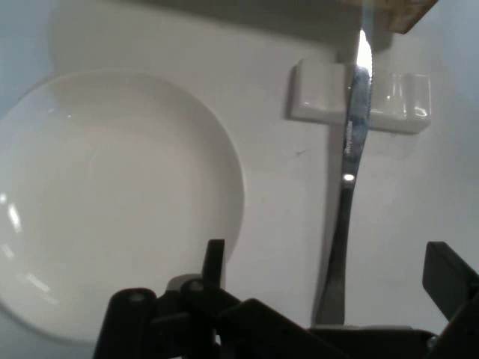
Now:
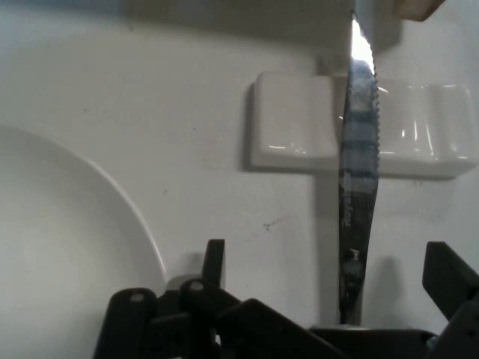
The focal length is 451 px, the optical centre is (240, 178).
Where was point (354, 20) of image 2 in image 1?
[361, 30]
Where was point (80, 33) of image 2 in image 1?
[188, 26]
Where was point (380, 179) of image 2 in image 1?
[370, 131]
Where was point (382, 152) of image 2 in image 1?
[372, 111]
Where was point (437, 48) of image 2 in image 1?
[414, 52]
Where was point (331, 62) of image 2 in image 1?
[345, 56]
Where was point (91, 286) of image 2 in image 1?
[194, 177]
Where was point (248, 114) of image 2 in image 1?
[290, 84]
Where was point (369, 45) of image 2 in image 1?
[369, 46]
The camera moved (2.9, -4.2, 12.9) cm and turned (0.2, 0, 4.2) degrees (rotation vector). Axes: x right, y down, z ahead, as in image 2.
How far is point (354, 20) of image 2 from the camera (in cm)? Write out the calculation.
In image 1: (361, 30)
Lens distortion: small
With the camera's turn undone = (361, 30) rotated by (-0.2, 0, -4.2) degrees = (350, 23)
Parallax in x = 350 - 354 = -4 px, too small to triangulate
Depth ~ 22.6 cm
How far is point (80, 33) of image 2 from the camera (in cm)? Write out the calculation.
In image 1: (188, 26)
Lens distortion: small
With the camera's turn undone = (188, 26) rotated by (-0.2, 0, -4.2) degrees = (177, 32)
Parallax in x = 177 - 80 = 97 px
Pixels from centre = 177 - 240 = -63 px
Depth = (focal length * move right - pixels from centre * move ahead) / parallax = (451 * 2.9 - (-63) * 12.9) / 97 = (1307.9 - (-812.7)) / 97 = 2120.6 / 97 = 21.9 cm
